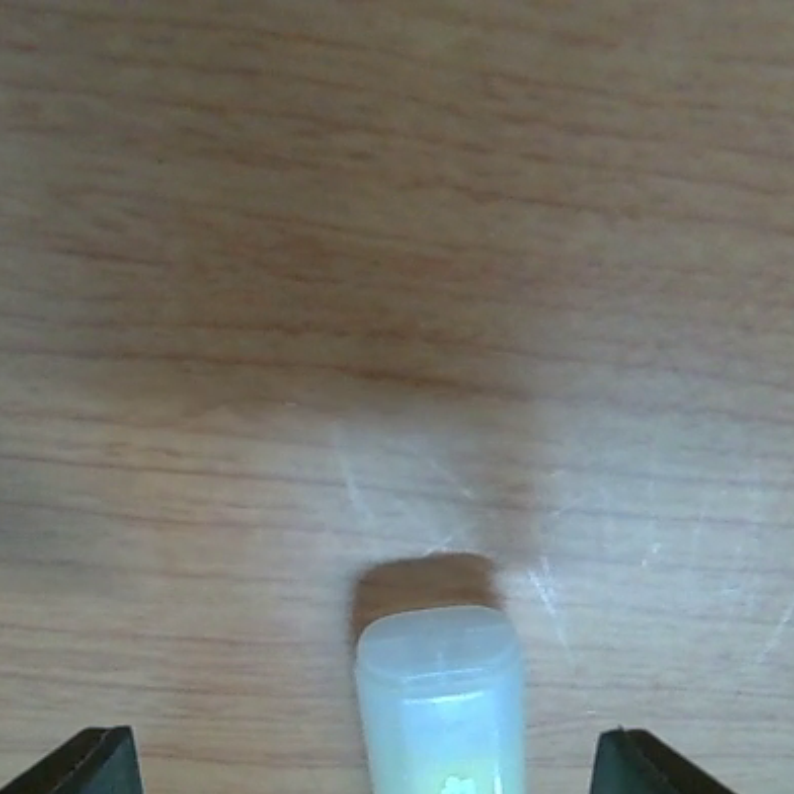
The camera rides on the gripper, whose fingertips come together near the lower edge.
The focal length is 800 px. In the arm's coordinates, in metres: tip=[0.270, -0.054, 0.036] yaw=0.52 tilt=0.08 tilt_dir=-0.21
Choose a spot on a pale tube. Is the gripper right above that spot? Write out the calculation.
Pale tube: pixel (438, 673)
Where the gripper would land: (361, 704)
Offset right in the image ~ 0.009 m
Offset up in the image ~ 0.006 m
Image right, in the arm's axes = (cos(yaw), sin(yaw)) = (cos(0.52), sin(0.52)) = (0.868, 0.497)
Image up, in the arm's axes = (-sin(yaw), cos(yaw)) = (-0.497, 0.868)
Move = offset right * image right + offset up * image up = 0.009 * (0.868, 0.497) + 0.006 * (-0.497, 0.868) = (0.005, 0.010) m
New position = tip + move = (0.270, -0.054) + (0.005, 0.010) = (0.275, -0.044) m
Length of the move = sqrt(0.005**2 + 0.010**2) = 0.011 m
Lined up (within 0.02 m)? 0.011 < 0.02, so yes
